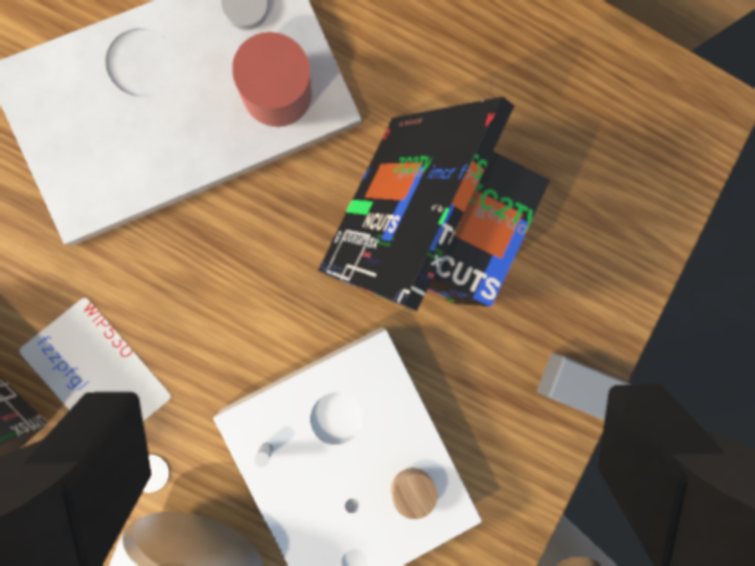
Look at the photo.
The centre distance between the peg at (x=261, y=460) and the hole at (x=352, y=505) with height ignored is 64 mm.
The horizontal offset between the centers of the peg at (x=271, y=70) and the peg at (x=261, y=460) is 227 mm.
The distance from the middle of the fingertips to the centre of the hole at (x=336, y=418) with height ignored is 53 mm.
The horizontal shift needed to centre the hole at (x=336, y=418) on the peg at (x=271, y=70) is 212 mm.
